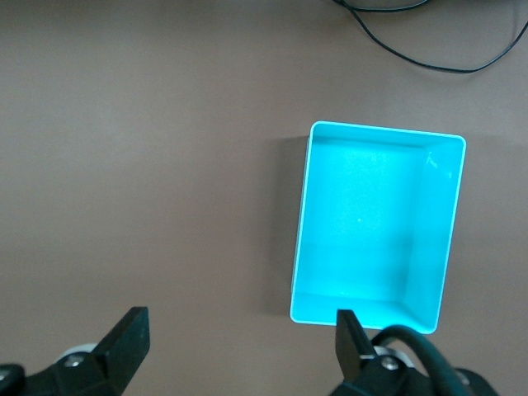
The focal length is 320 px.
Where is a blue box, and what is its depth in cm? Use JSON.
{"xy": [380, 190], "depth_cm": 58.9}
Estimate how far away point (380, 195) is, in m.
0.590
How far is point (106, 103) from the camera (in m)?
0.575
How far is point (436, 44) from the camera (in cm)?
56.5
